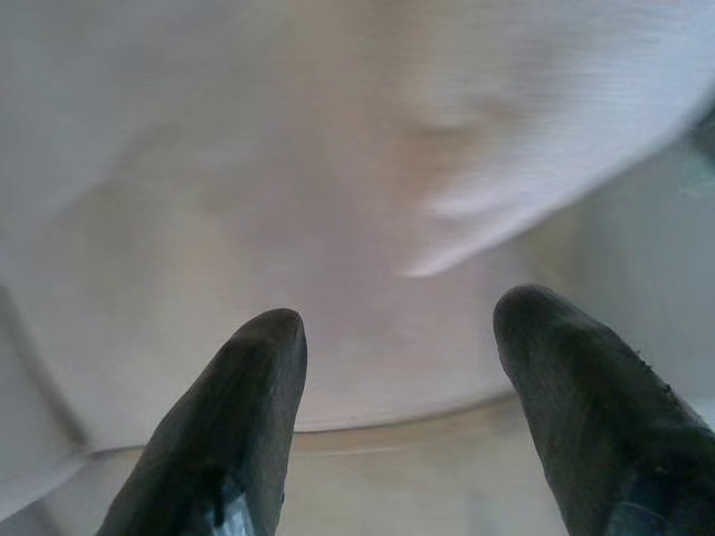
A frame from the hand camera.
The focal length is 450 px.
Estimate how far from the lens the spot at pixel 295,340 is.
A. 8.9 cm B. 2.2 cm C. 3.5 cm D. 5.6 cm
A
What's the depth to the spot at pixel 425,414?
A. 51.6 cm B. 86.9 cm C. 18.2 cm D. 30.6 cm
D
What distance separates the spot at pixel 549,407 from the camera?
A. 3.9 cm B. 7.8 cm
B
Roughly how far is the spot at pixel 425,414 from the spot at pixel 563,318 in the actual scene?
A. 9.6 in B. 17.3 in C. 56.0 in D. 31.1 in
A
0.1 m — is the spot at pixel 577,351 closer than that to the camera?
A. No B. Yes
B
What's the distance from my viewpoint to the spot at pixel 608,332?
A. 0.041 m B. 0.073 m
B
